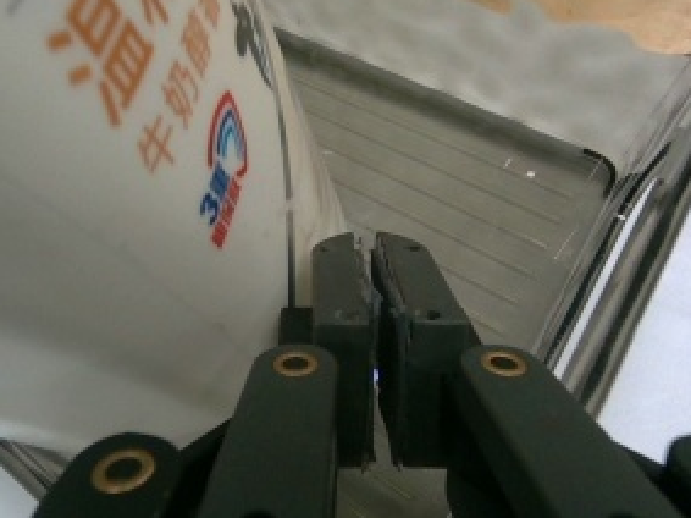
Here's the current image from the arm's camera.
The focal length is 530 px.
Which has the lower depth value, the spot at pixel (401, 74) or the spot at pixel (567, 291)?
The spot at pixel (567, 291) is closer.
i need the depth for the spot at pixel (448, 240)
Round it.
That's 0.17 meters.
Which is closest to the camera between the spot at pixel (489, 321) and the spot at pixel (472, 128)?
That's the spot at pixel (489, 321).
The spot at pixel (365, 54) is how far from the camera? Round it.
Roughly 0.20 meters.
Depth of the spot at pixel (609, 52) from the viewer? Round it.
Depth: 0.14 meters.
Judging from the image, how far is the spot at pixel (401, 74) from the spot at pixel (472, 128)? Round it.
My estimate is 0.03 meters.
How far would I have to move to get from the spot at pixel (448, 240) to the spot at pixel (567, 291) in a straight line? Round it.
Around 0.04 meters.
